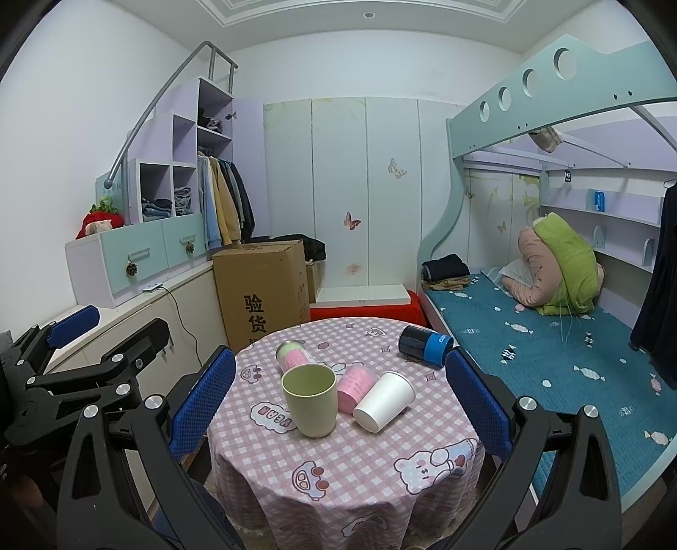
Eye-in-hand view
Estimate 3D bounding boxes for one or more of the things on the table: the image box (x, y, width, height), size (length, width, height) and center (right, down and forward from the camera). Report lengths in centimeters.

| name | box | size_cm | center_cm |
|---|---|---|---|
| white paper cup | [353, 371, 63, 62] | [8.8, 5.3, 6.6] | [7.3, 21.0, 36.7] |
| white paper cup | [281, 364, 57, 74] | [8.0, 7.1, 10.4] | [-4.1, 19.9, 36.4] |

